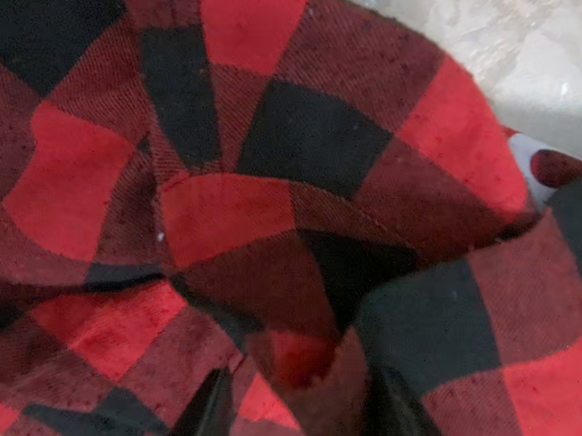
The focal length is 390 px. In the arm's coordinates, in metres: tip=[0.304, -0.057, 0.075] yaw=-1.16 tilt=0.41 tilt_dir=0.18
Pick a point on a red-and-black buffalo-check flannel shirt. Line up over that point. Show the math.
Red-and-black buffalo-check flannel shirt: at (122, 169)
Where the gripper would land: (285, 296)
Gap right in the picture ≈ -0.055 m
Gap up in the picture ≈ 0.049 m
Picture right, in the arm's axes = (cos(yaw), sin(yaw)) = (cos(-1.16), sin(-1.16)) = (0.399, -0.917)
Picture up, in the arm's axes = (-sin(yaw), cos(yaw)) = (0.917, 0.399)
Move = gap right * picture right + gap up * picture up = -0.055 * (0.399, -0.917) + 0.049 * (0.917, 0.399) = (0.023, 0.070) m
Goal = tip + move = (0.304, -0.057) + (0.023, 0.070) = (0.327, 0.013) m
Distance to move = sqrt(0.023^2 + 0.070^2) = 0.074 m
Lined up before moving (within 0.02 m)? 0.074 >= 0.02, so no
